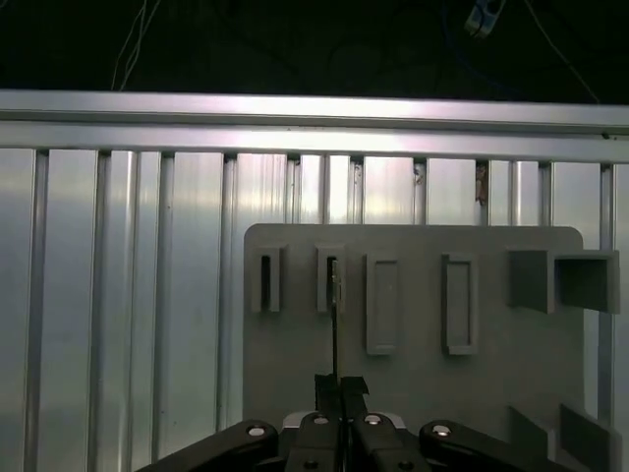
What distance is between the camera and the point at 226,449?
0.323 feet

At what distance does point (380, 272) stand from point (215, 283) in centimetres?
10.2

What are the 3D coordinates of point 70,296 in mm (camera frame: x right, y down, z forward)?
(-152, 34, 241)

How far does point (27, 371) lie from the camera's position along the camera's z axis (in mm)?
241

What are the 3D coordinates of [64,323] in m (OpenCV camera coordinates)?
(-0.155, 0.051, 0.241)

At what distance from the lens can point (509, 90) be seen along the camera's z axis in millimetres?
1082

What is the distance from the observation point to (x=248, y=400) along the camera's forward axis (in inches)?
9.21

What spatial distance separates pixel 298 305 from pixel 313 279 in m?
0.018

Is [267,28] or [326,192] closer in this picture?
[326,192]

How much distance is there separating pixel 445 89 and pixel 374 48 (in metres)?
0.229

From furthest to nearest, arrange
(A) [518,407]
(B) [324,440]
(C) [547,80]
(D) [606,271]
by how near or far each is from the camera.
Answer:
(C) [547,80] > (A) [518,407] > (D) [606,271] > (B) [324,440]

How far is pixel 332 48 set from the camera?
1.086 m

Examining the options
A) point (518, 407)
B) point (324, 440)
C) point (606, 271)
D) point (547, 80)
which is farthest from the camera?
point (547, 80)

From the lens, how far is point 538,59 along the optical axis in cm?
108.5

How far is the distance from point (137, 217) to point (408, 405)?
20.4 cm

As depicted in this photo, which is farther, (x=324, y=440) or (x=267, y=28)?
(x=267, y=28)

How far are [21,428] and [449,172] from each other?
1.024ft

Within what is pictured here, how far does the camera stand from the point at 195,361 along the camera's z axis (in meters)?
0.242

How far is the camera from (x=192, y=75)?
1.087 m

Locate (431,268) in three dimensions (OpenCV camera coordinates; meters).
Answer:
(0.072, 0.016, 0.235)

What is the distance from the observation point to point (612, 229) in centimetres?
24.4

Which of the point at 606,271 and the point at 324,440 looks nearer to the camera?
the point at 324,440

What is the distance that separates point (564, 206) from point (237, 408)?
0.793ft
